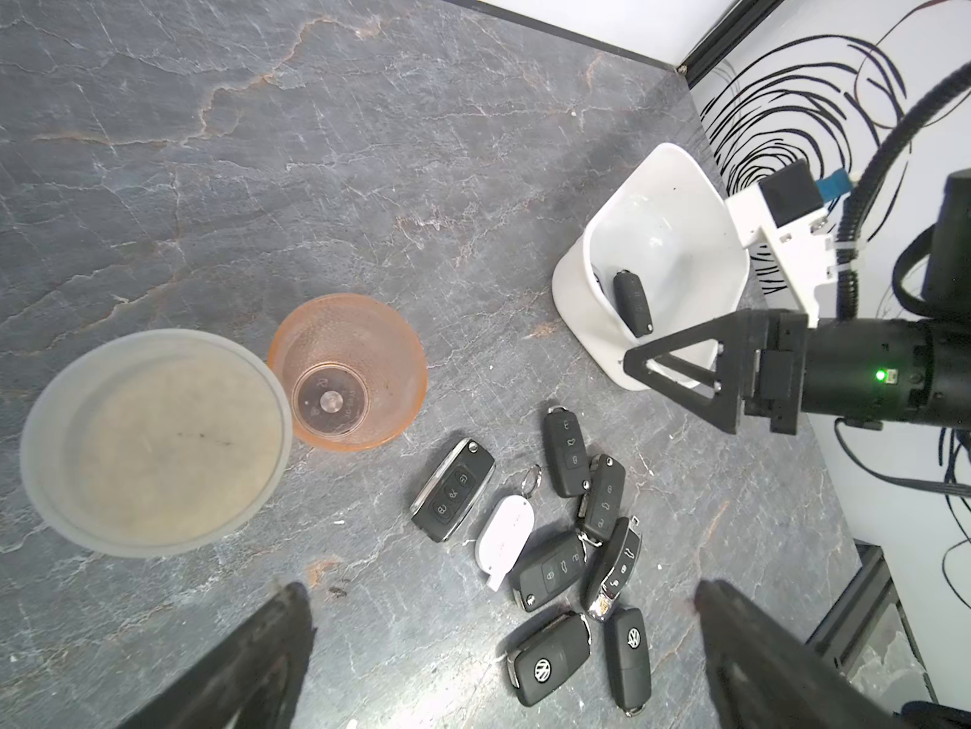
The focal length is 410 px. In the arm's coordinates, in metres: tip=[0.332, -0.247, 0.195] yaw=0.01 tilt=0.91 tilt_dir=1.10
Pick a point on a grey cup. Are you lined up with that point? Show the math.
Grey cup: pixel (152, 441)
Spot straight below the gripper: (343, 543)
Gap right in the picture ~ -0.081 m
Gap up in the picture ~ 0.037 m
Picture right, in the arm's axes = (cos(yaw), sin(yaw)) = (cos(0.01), sin(0.01)) = (1.000, 0.010)
Picture up, in the arm's axes = (-sin(yaw), cos(yaw)) = (-0.010, 1.000)
Move = gap right * picture right + gap up * picture up = -0.081 * (1.000, 0.010) + 0.037 * (-0.010, 1.000) = (-0.081, 0.036) m
Goal = tip + move = (0.332, -0.247) + (-0.081, 0.036) = (0.251, -0.211) m
Length of the move = sqrt((-0.081)**2 + 0.036**2) = 0.089 m
Lined up (within 0.02 m)? 0.089 >= 0.02, so no
